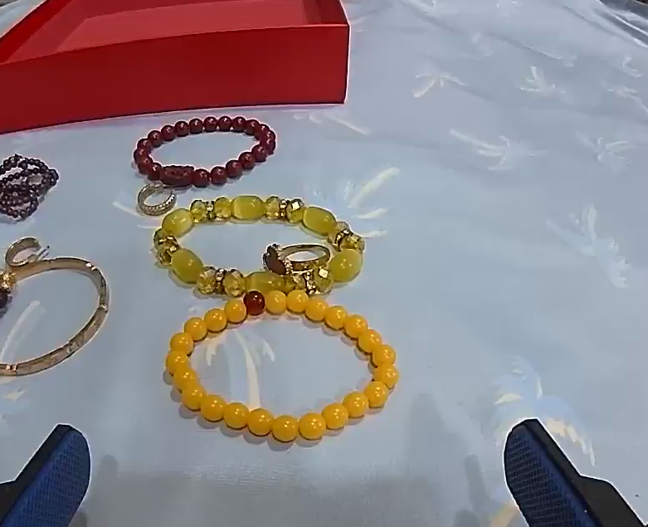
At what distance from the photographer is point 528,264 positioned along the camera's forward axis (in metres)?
0.194

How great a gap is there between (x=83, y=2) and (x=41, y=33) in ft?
0.347

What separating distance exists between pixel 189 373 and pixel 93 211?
0.109 meters

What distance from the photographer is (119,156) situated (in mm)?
248

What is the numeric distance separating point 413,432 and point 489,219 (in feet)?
0.357

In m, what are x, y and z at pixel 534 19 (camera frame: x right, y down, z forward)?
(0.205, -0.236, 0.428)

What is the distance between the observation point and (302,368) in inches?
6.23

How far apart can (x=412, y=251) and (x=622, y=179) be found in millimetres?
148

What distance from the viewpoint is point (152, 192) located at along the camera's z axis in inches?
8.85

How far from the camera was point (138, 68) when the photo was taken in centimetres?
26.0

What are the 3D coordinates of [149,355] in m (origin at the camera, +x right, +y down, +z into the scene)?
(-0.057, 0.030, 0.161)

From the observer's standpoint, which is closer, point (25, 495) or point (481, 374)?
point (25, 495)

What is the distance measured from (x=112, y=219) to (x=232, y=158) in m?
0.066

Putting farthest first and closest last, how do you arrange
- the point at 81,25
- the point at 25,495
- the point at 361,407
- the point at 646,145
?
the point at 81,25 → the point at 646,145 → the point at 361,407 → the point at 25,495

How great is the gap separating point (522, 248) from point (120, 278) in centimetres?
16.1

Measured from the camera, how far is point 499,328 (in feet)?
0.560

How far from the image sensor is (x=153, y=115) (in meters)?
0.279

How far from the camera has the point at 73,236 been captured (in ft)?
0.668

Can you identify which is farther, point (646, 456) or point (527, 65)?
point (527, 65)

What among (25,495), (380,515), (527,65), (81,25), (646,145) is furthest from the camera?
(81,25)

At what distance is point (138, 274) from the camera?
0.188 metres

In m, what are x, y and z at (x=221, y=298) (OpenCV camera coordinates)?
(-0.036, 0.012, 0.181)

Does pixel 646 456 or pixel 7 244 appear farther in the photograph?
pixel 7 244
